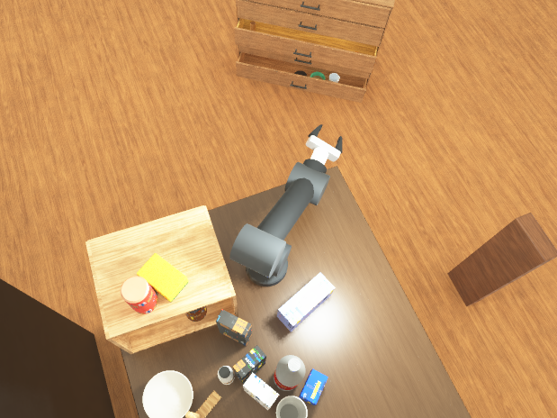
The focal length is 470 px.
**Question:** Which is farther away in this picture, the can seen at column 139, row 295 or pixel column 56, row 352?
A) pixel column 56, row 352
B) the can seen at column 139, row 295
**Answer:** A

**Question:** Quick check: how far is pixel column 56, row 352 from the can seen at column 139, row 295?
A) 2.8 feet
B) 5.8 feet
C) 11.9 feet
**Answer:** A

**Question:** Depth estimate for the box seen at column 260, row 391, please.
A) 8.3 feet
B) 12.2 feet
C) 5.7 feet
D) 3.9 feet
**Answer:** D

